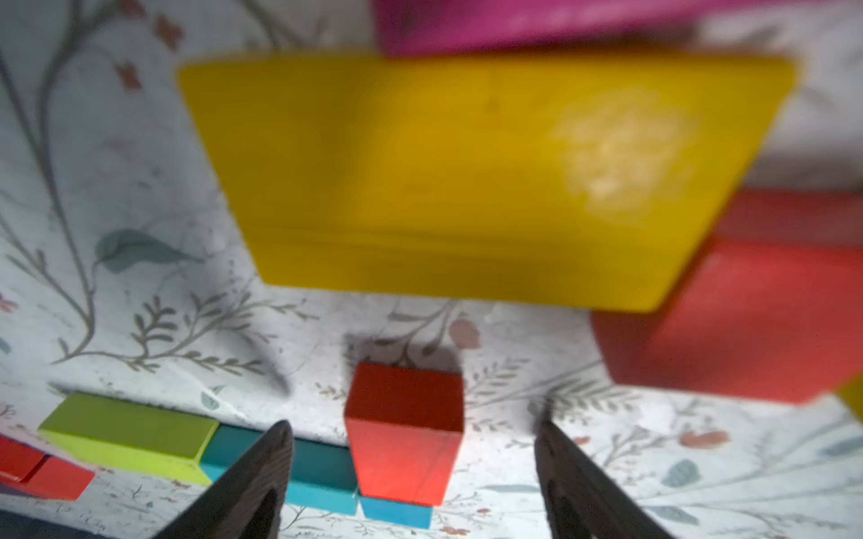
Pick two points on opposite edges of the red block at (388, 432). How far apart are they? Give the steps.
Actual size ≈ 2.9 cm
Edge pixels: (346, 427), (461, 441)
Size in the image = √((461 - 346)² + (441 - 427)²) = 116 px
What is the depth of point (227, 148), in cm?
3.5
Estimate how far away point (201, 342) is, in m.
0.089
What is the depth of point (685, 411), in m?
0.081
